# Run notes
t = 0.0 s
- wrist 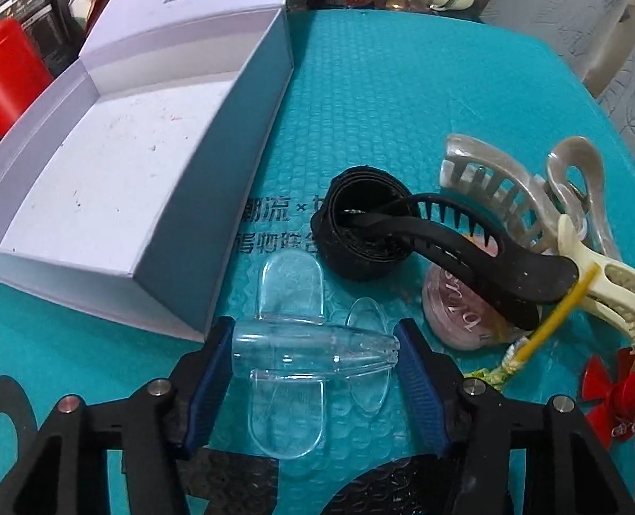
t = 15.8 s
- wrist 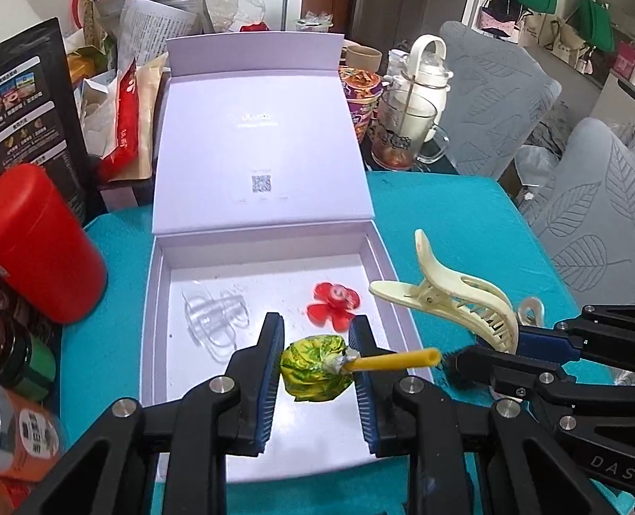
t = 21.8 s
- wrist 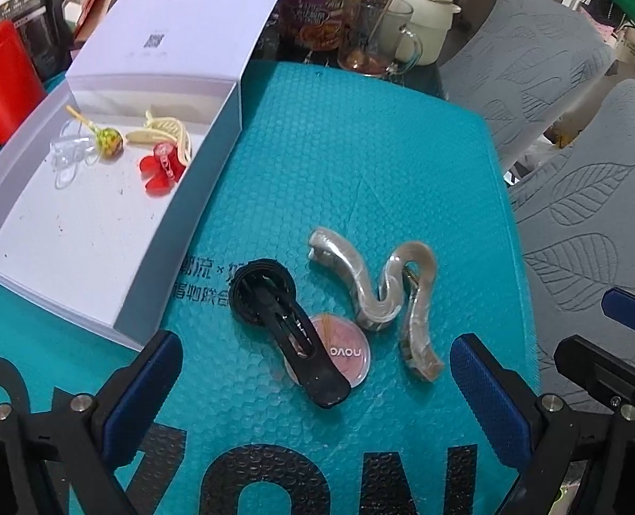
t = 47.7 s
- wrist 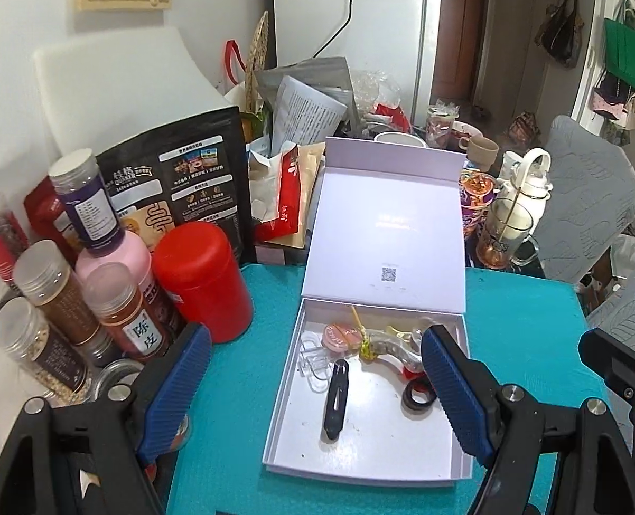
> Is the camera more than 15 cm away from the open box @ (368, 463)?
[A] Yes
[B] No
[A]
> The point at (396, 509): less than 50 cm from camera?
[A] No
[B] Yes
[B]
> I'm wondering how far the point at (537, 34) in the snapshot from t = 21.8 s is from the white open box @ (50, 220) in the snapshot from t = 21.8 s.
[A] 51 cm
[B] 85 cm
[B]
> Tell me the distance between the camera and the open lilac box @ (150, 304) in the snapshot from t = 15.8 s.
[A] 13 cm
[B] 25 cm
[B]
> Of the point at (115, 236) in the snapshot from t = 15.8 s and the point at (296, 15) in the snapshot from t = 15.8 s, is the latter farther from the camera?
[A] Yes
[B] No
[A]
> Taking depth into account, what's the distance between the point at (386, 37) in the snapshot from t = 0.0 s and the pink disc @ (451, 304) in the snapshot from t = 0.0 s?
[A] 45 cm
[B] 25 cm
[B]
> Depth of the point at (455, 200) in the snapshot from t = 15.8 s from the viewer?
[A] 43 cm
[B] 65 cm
[A]
